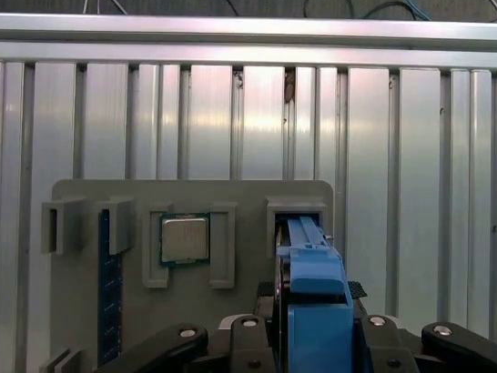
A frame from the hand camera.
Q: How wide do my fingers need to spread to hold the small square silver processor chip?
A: About 1.3 inches
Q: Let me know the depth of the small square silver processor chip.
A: About 10.0 inches
